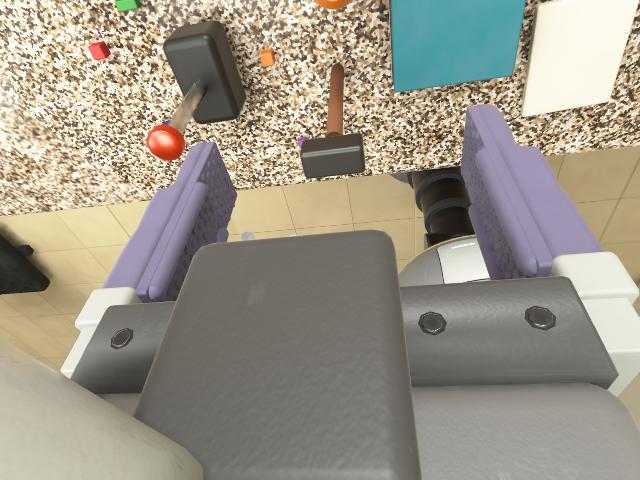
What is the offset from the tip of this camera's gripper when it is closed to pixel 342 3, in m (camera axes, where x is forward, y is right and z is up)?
(0.179, 0.012, 0.171)

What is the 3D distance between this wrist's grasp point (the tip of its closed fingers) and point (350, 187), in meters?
1.617

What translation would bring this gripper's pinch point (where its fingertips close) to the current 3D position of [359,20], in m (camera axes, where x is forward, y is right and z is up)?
(0.279, 0.037, 0.214)

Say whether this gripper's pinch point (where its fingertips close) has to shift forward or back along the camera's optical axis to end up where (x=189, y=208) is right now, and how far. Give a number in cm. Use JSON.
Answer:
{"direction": "back", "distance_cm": 3.0}

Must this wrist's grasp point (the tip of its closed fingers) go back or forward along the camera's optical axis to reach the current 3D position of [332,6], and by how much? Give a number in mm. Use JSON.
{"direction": "forward", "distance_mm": 182}

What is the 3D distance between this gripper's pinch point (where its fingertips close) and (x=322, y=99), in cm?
37.8

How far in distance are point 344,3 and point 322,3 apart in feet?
0.063

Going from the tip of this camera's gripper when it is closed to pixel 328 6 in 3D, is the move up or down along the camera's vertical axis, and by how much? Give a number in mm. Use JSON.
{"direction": "up", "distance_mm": 171}

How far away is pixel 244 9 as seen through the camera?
1.415 ft

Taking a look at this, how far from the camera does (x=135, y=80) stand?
1.629 ft

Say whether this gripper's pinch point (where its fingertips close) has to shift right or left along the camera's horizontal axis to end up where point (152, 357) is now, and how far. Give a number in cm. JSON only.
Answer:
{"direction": "left", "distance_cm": 4.0}

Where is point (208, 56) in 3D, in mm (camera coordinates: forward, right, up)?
(412, -119, 197)

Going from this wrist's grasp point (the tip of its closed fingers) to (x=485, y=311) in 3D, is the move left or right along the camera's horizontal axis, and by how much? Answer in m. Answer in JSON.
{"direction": "right", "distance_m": 0.021}

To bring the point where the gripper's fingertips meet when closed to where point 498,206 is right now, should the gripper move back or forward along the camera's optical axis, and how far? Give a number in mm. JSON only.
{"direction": "back", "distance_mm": 53}

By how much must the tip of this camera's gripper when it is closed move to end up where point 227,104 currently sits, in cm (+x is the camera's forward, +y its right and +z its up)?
(29.6, -11.6, 12.5)

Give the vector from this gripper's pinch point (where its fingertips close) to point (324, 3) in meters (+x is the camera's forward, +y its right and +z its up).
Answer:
(0.180, -0.004, 0.172)

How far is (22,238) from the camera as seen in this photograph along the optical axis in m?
2.123

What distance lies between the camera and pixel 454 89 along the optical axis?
0.483m
